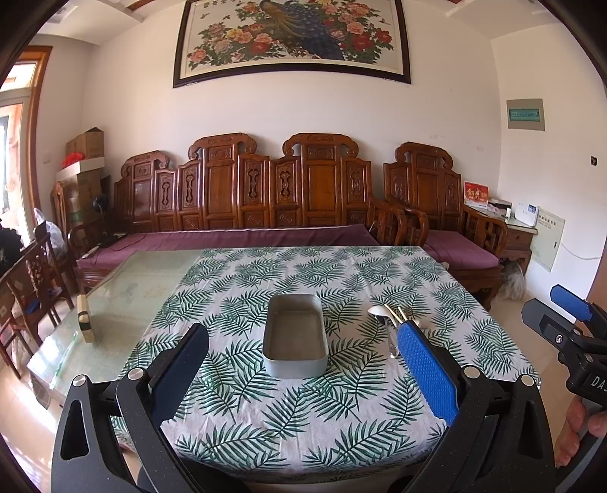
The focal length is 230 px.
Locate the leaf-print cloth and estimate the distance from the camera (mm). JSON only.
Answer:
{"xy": [303, 417], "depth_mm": 322}

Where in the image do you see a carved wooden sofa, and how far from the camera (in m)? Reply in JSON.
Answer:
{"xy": [265, 197], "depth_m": 1.539}

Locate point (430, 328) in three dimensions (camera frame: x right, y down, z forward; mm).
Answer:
(322, 177, 506)

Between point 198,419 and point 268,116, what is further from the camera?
point 268,116

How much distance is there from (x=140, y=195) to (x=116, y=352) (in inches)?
62.61

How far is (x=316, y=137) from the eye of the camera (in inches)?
56.79

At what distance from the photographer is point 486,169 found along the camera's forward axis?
149.0 cm

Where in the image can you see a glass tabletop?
[125,295]

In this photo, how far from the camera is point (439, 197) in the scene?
5.036ft

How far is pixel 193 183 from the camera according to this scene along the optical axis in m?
1.509

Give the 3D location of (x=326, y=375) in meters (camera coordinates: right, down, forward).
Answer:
(0.046, 0.225, 0.407)

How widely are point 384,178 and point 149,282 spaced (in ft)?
5.125

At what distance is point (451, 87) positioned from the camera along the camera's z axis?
1243 millimetres

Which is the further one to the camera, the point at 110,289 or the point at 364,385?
the point at 110,289

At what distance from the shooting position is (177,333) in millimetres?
491

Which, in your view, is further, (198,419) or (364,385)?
(364,385)

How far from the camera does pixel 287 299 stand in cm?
56.5

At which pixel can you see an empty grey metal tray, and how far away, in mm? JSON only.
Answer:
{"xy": [296, 335], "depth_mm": 506}

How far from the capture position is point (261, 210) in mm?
1554

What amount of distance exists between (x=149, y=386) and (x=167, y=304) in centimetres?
63.4

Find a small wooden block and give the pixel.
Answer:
[84,318]

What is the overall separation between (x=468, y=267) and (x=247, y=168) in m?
1.534
